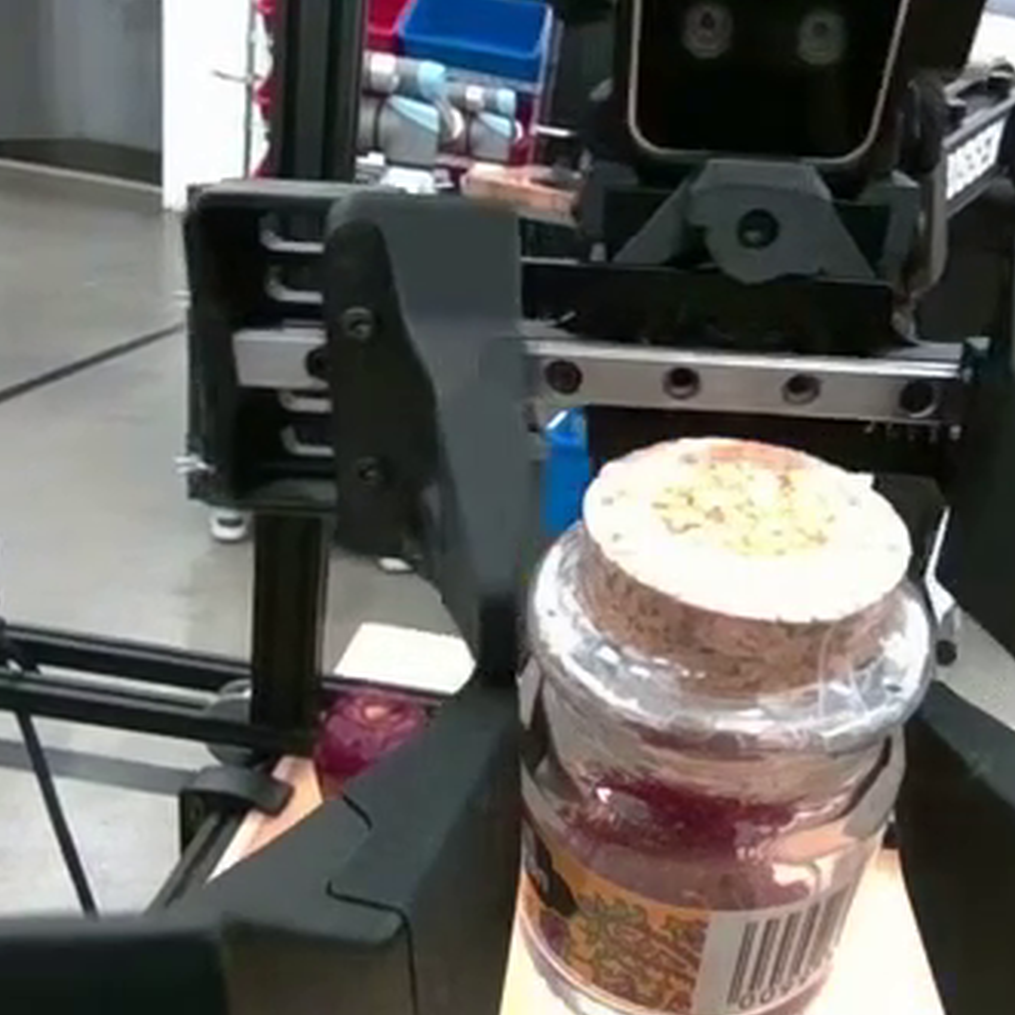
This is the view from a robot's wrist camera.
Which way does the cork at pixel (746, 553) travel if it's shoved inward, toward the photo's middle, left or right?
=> left
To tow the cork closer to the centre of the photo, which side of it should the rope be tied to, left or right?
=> left
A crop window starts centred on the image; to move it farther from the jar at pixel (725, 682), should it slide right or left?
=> left
